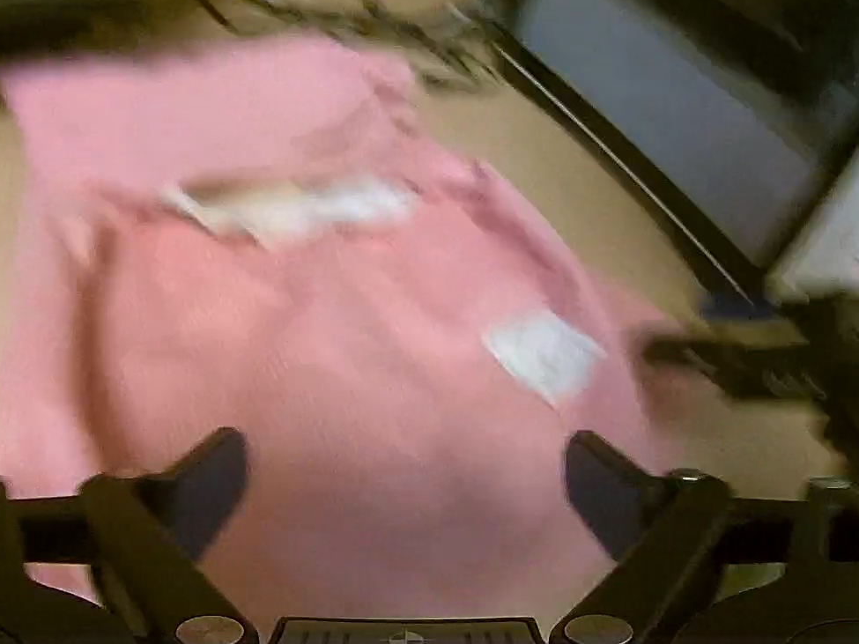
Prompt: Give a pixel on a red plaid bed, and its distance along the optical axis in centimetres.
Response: I don't see the red plaid bed anywhere in the frame.

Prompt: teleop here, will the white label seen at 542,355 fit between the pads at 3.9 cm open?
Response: Nope.

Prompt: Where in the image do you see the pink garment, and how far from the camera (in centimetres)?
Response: 304,317, 27.4 cm

